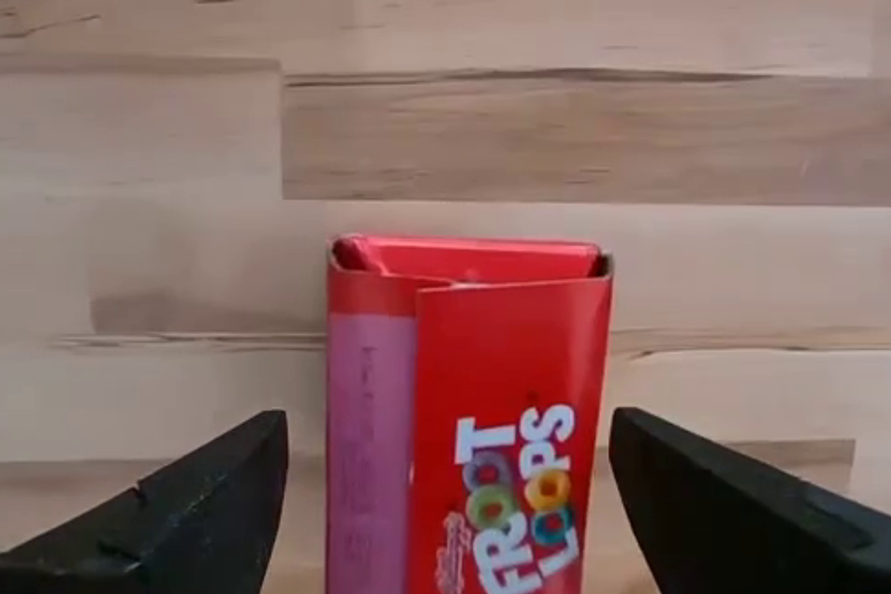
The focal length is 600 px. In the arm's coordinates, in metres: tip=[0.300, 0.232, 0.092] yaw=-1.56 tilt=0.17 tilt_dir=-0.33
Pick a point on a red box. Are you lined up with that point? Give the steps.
Red box: at (468, 319)
Going straight down, the gripper lands at: (457, 431)
Gap right in the image: about -0.003 m
Gap up in the image: about 0.026 m
Image right, in the arm's axes = (cos(yaw), sin(yaw)) = (cos(-1.56), sin(-1.56)) = (0.011, -1.000)
Image up, in the arm's axes = (-sin(yaw), cos(yaw)) = (1.000, 0.011)
Move = gap right * image right + gap up * image up = -0.003 * (0.011, -1.000) + 0.026 * (1.000, 0.011) = (0.026, 0.003) m
Goal = tip + move = (0.300, 0.232) + (0.026, 0.003) = (0.326, 0.235) m
Distance to move = sqrt(0.026^2 + 0.003^2) = 0.026 m
Lined up (within 0.02 m)? 0.026 >= 0.02, so no
